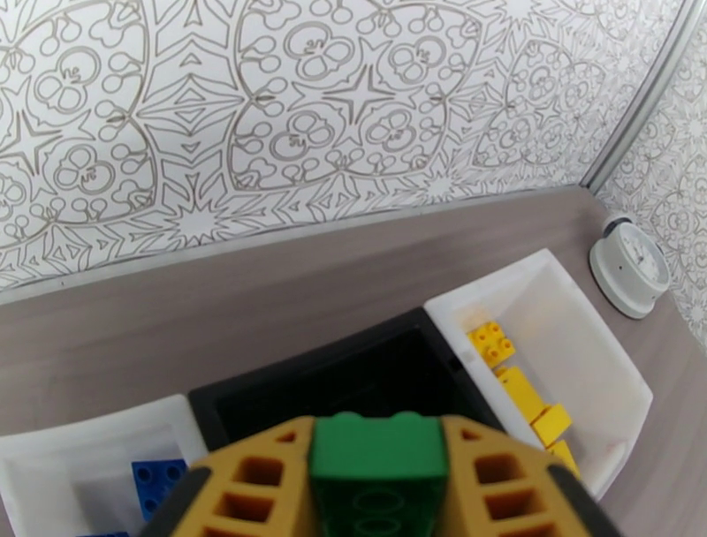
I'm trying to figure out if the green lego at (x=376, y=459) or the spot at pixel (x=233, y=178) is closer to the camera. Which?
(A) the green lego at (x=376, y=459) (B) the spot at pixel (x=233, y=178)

(A)

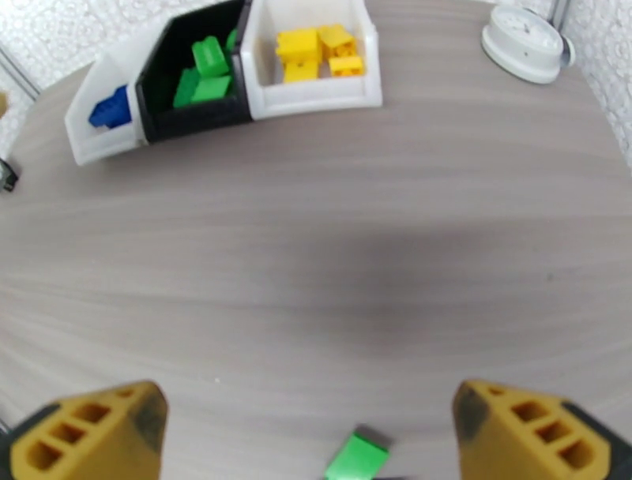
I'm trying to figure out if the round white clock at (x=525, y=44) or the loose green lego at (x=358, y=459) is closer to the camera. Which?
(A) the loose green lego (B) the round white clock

(A)

